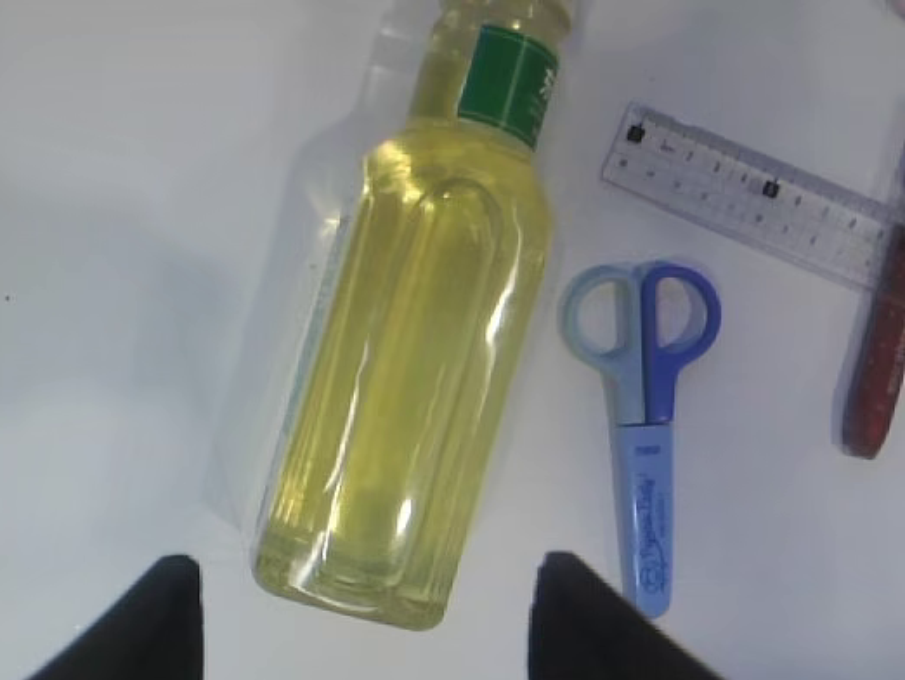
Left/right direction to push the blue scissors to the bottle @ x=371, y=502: left.
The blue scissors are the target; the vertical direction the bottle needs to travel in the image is up.
